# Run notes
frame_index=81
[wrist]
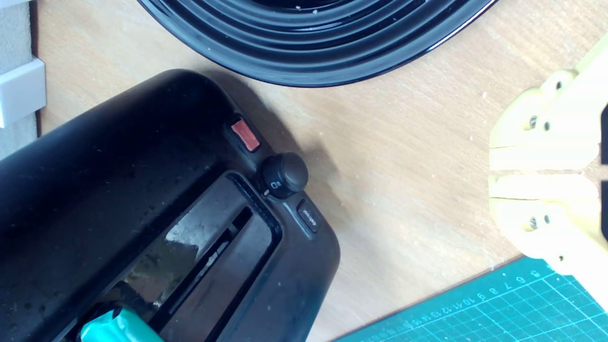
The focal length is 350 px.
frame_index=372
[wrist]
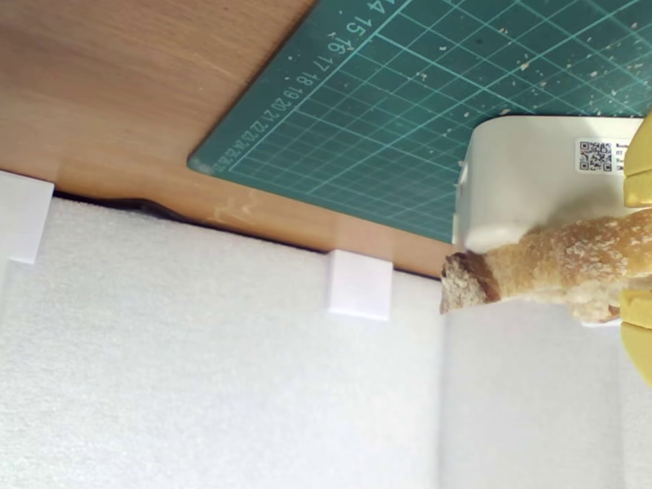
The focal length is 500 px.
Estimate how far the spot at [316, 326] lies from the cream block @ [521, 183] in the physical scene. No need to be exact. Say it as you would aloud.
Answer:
Thirty-two centimetres
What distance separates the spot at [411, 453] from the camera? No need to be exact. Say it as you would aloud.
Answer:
Fifty-four centimetres
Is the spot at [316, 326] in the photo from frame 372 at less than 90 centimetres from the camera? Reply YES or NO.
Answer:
YES
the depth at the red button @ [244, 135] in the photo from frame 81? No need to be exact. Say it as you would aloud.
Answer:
Twenty-eight centimetres
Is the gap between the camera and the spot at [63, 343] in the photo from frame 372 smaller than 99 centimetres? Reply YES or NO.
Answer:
YES
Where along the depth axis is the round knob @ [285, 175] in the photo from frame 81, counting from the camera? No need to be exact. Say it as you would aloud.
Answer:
Twenty-seven centimetres
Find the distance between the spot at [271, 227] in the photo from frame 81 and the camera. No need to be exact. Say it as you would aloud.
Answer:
Twenty-seven centimetres
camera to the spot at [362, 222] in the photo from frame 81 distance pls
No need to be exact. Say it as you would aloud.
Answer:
Thirty-five centimetres
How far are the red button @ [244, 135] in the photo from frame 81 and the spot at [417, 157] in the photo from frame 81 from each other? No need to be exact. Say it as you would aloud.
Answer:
Fourteen centimetres
